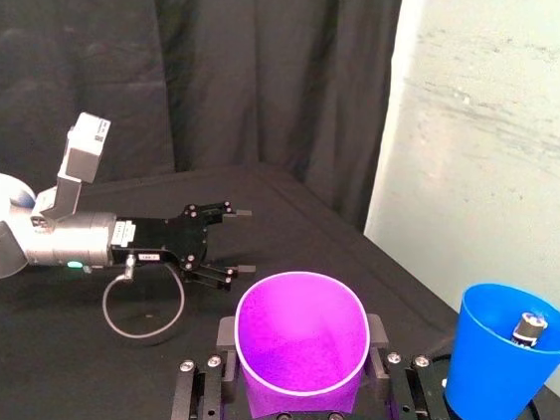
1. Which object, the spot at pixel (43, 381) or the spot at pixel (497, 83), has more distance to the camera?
the spot at pixel (497, 83)
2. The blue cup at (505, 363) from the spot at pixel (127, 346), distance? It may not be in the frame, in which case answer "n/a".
~36.8 cm
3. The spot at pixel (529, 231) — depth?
~70.6 cm
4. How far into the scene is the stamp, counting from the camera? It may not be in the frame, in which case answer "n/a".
n/a
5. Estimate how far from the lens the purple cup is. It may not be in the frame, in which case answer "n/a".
~17.7 cm
